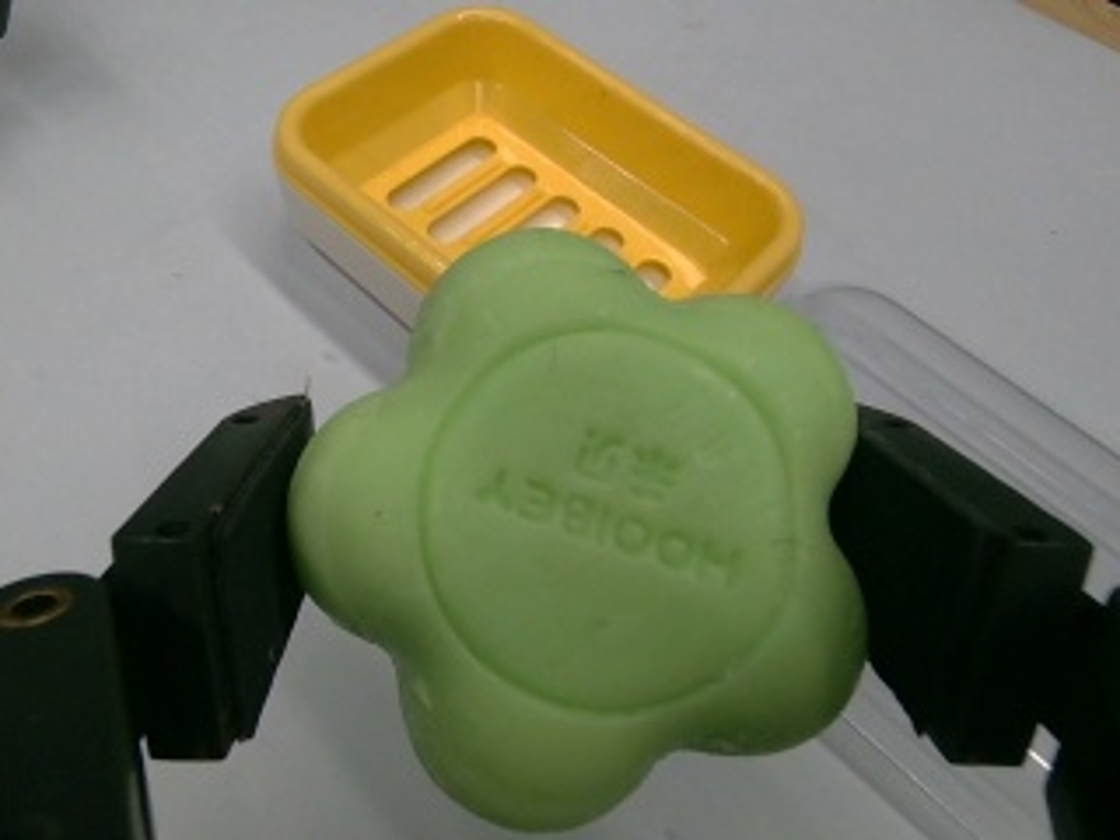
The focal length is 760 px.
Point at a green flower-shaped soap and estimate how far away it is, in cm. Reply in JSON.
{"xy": [561, 537], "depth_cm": 7.2}
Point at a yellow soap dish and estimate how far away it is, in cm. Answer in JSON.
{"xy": [470, 138], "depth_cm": 24.1}
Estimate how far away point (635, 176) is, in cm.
22.9
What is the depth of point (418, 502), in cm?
7.2
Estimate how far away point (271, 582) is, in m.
0.079
